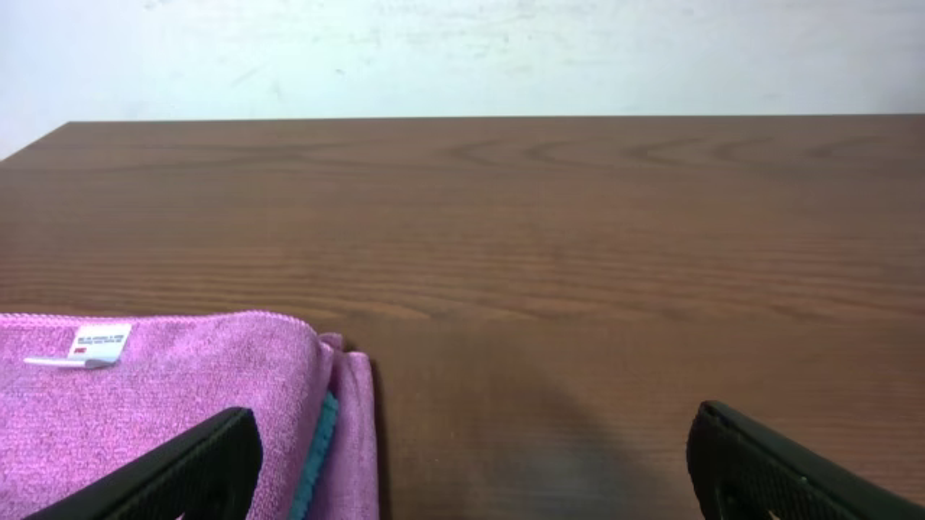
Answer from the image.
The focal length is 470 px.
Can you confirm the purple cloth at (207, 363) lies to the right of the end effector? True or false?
False.

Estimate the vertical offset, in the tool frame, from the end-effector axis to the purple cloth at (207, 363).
Down: 51 millimeters.

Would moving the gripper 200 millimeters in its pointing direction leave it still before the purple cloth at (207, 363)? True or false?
False.

